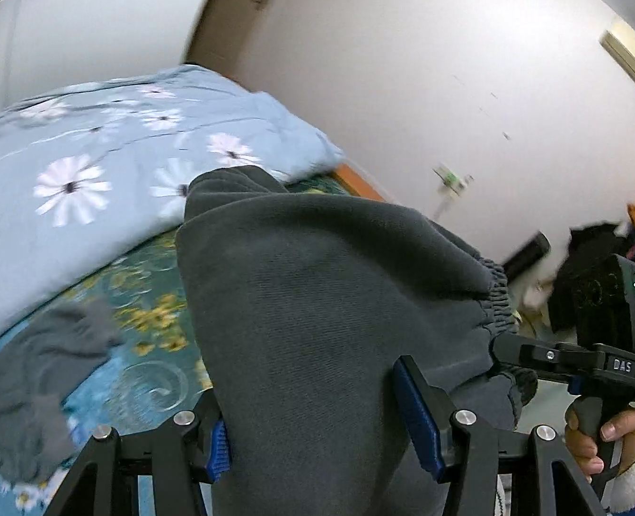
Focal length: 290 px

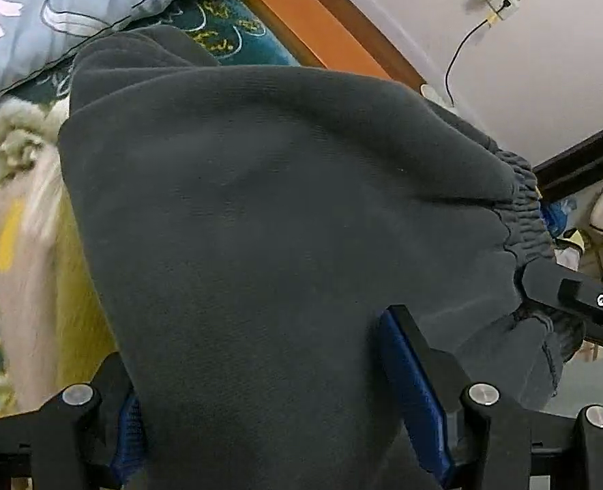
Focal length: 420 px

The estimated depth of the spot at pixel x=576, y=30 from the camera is 111.1 cm.
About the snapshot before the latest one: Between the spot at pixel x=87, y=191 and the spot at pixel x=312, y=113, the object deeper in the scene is the spot at pixel x=312, y=113.
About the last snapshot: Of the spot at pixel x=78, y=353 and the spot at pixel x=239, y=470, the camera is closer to the spot at pixel x=239, y=470.
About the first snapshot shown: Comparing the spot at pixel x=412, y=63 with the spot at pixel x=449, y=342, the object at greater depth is the spot at pixel x=412, y=63.
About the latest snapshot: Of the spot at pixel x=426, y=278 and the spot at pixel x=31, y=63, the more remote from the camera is the spot at pixel x=31, y=63.
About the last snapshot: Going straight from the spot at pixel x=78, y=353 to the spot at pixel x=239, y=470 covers 15.1 cm.
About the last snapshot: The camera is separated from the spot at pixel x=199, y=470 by 8.6 cm.
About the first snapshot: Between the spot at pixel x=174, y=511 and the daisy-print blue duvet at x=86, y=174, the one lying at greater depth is the daisy-print blue duvet at x=86, y=174.
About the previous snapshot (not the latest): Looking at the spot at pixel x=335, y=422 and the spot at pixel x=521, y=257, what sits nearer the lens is the spot at pixel x=335, y=422.
